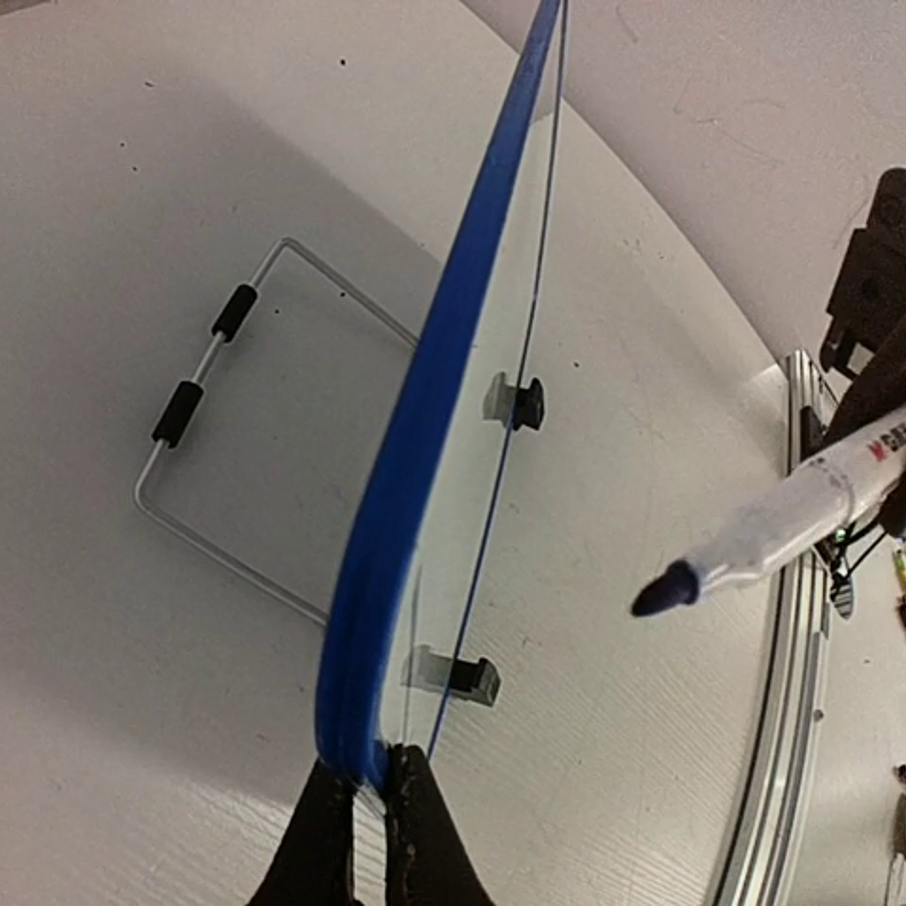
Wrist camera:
How far above or below the gripper's pointing line does the marker sit in the in-hand camera (mm)? Format: JSON Use signs: + is up.
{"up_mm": 56}
right of the claw: the marker? Format: JSON
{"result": true}
